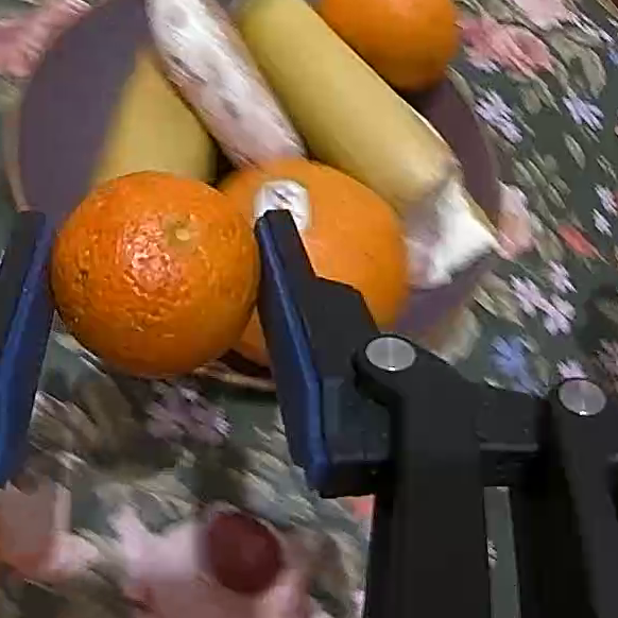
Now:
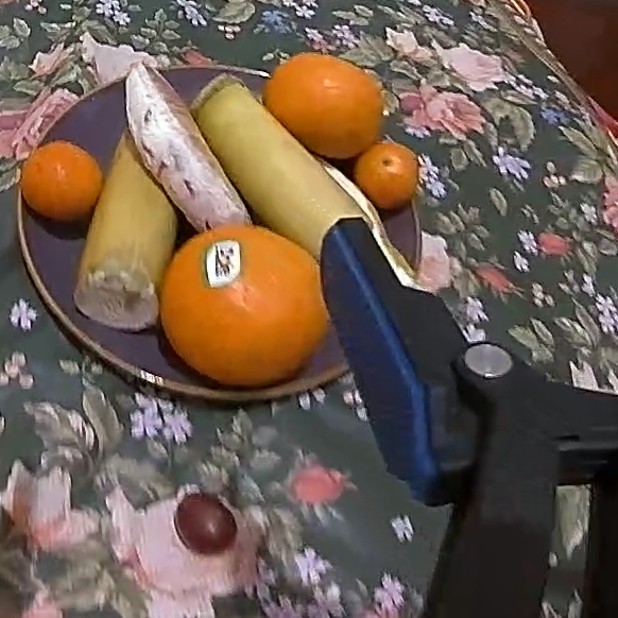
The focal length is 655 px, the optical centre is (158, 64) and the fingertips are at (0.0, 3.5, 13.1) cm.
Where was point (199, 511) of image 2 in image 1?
[235, 537]
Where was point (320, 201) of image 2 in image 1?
[392, 134]
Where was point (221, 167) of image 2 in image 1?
[269, 86]
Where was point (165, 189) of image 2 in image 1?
[197, 111]
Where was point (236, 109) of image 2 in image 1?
[286, 17]
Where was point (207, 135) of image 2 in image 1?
[252, 45]
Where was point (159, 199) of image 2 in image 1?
[190, 124]
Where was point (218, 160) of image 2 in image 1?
[265, 78]
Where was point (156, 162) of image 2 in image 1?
[188, 77]
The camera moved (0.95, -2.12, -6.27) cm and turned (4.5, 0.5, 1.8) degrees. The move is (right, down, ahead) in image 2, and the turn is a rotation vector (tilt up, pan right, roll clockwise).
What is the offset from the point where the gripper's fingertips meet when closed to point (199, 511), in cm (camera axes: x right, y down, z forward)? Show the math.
Match in image 1: (235, 537)
Lens distortion: large, but it mostly cancels out here
Corrected for the turn = (235, 537) rotated by (-4.5, -0.5, -1.8) degrees = (250, 617)
Parallax in y = 617 − 511 = 106 px
Pixels from centre = 617 − 64 = 553 px
Depth = (focal length × move down − pixels from centre × move ahead) ÷ parallax = (655 × (-2.12) − 553 × (-6.27)) ÷ 106 = (-1388.6 − (-3467.31)) ÷ 106 = 2078.71 ÷ 106 = 19.6 cm
Right of the camera ≈ 1.5 cm
Down from the camera ≈ 16.2 cm
Offset = (right, down, depth) − fingertips = (1.5, 16.2, 19.6) − (0.0, 3.5, 13.1) = (1.5, 12.7, 6.5) cm
Between the fingers? no
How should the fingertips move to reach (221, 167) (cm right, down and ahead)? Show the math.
Match in image 1: (269, 86)
Lens distortion: small
Corrected for the turn = (269, 86) rotated by (-4.5, -0.5, -1.8) degrees = (265, 134)
Parallax in x = 265 − 221 = 44 px
Pixels from centre = 265 − 158 = 107 px
Depth = (focal length × move right − pixels from centre × move ahead) ÷ parallax = (655 × 0.95 − 107 × (-6.27)) ÷ 44 = (622.25 − (-670.89)) ÷ 44 = 1293.14 ÷ 44 = 29.4 cm
Right of the camera = (x − centre x) × depth ÷ focal length = (221 − 158) × 29.4 ÷ 655 = 2.8 cm
Down from the camera = (y − centre y) × depth ÷ focal length = (167 − 64) × 29.4 ÷ 655 = 4.6 cm
Offset = (right, down, depth) − fingertips = (2.8, 4.6, 29.4) − (0.0, 3.5, 13.1) = (2.8, 1.1, 16.3) cm
Between the fingers? no
